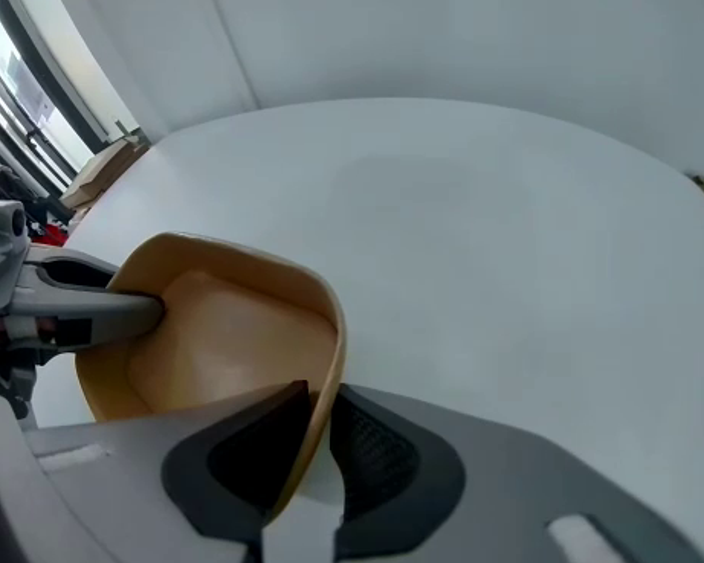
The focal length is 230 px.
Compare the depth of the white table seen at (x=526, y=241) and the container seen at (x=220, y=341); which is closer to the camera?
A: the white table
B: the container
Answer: B
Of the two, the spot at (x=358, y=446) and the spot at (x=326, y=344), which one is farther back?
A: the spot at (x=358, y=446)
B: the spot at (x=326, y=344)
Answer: B
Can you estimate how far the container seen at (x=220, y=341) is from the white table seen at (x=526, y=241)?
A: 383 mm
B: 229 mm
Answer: B
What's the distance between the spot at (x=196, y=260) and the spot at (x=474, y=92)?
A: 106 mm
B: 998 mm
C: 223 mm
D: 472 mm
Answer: D
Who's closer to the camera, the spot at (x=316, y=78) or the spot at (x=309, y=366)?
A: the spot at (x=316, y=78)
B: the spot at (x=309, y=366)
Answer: B
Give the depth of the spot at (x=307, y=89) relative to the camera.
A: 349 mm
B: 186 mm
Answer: A
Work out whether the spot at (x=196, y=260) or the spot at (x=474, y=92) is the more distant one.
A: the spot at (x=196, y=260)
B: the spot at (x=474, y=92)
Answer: B
